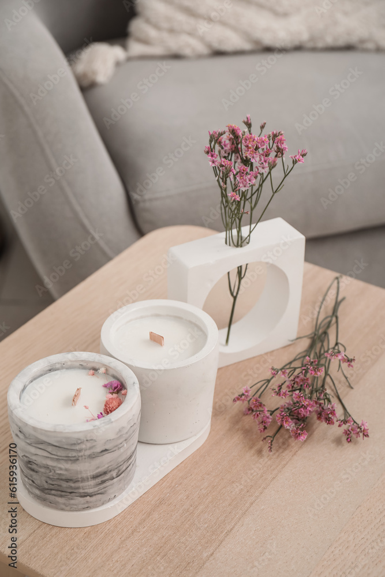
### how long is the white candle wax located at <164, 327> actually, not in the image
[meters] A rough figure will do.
0.07 metres

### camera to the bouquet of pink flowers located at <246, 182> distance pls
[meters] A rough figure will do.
0.61 metres

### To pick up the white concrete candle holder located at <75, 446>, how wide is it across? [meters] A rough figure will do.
0.08 metres

